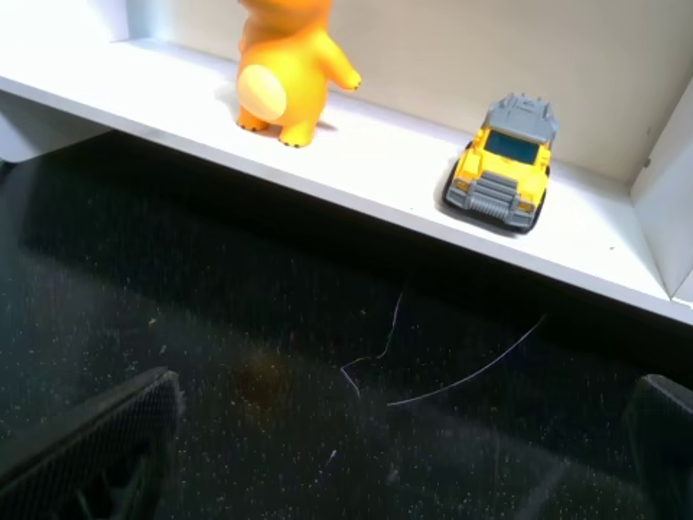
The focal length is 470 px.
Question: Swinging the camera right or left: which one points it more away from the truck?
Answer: left

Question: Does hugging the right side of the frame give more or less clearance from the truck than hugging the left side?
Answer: less

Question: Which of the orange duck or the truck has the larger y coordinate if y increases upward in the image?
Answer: the orange duck

